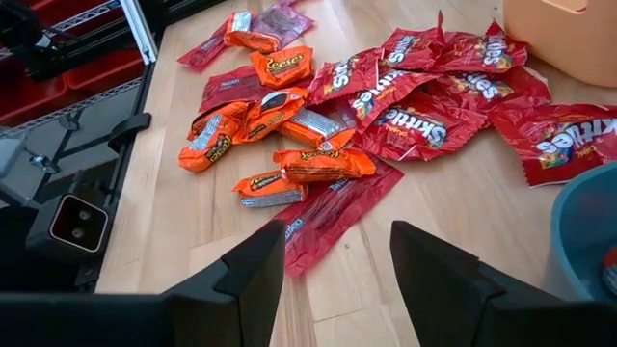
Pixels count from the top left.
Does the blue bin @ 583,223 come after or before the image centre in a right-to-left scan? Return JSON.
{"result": "before"}
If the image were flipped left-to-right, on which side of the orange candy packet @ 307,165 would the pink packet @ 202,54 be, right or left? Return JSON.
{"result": "right"}
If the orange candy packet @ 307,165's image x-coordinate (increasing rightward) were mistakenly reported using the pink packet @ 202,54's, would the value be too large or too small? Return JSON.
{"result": "too small"}
